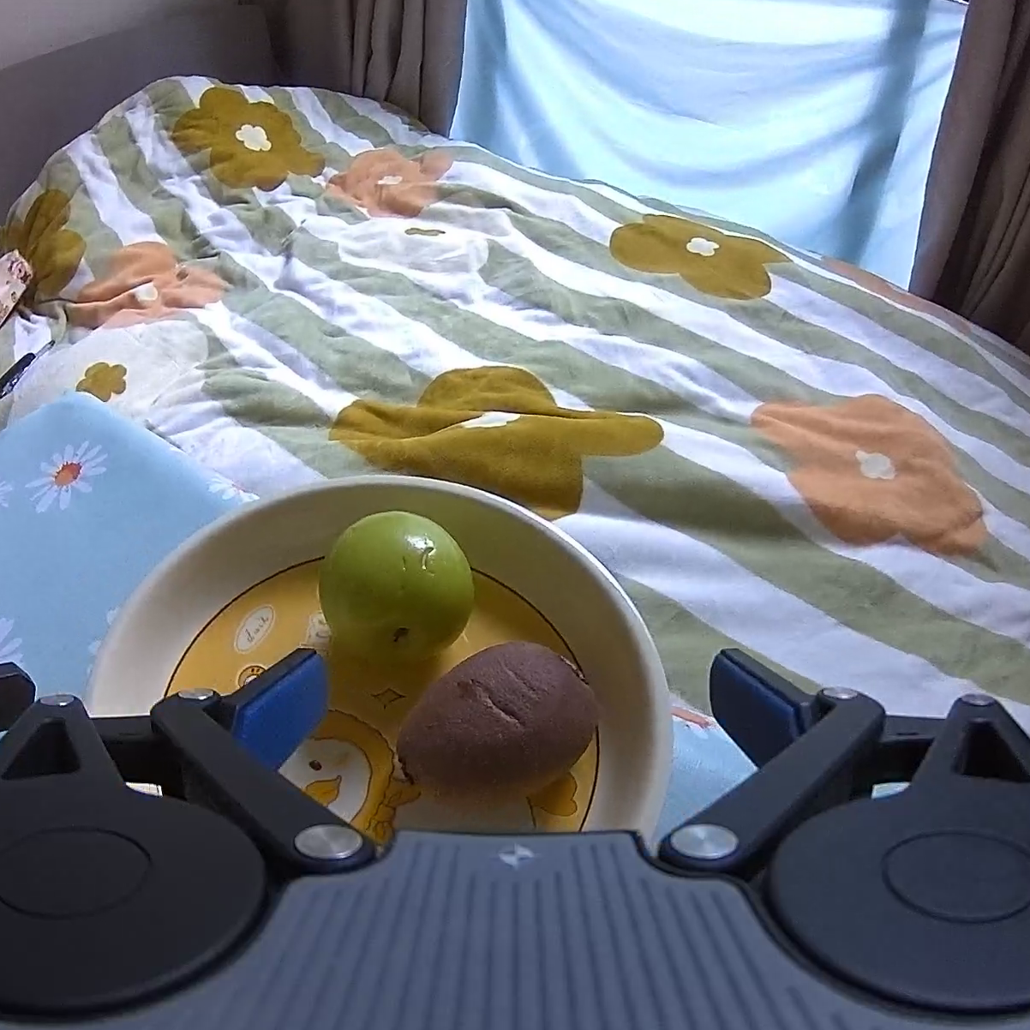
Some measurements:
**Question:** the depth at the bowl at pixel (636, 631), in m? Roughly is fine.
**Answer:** 0.21 meters or so.

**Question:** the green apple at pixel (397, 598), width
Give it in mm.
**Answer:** About 54 millimeters.

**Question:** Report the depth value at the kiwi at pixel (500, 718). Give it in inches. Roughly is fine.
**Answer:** About 7 inches.

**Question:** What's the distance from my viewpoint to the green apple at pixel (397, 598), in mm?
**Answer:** Roughly 207 millimeters.

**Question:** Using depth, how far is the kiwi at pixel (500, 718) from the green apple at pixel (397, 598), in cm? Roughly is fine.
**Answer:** Just about 5 centimeters.

